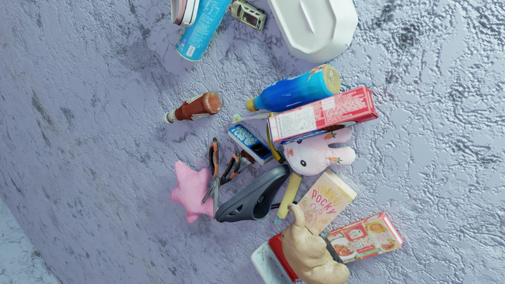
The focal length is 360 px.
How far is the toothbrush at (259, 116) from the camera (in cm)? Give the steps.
Edges: (232, 119), (280, 112)
Physical size across the line of sight ~ 11.5 cm
Apparent size = sqrt((280 - 232)**2 + (119 - 112)**2) = 49 px
Depth = focal length * physical size / apparent size = 360 * 11.5 / 49 = 84.5 cm
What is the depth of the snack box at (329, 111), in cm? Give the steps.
Edges: (269, 130), (372, 101)
Physical size across the line of sight ~ 21.1 cm
Apparent size = sqrt((372 - 269)**2 + (130 - 101)**2) = 107 px
Depth = focal length * physical size / apparent size = 360 * 21.1 / 107 = 71.0 cm
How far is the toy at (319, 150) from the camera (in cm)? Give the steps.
Edges: (283, 154), (351, 134)
Physical size across the line of sight ~ 15.0 cm
Apparent size = sqrt((351 - 283)**2 + (154 - 134)**2) = 71 px
Depth = focal length * physical size / apparent size = 360 * 15.0 / 71 = 76.1 cm
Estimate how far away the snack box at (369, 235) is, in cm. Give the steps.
Edges: (334, 250), (395, 228)
Physical size across the line of sight ~ 14.1 cm
Apparent size = sqrt((395 - 334)**2 + (250 - 228)**2) = 65 px
Depth = focal length * physical size / apparent size = 360 * 14.1 / 65 = 78.1 cm
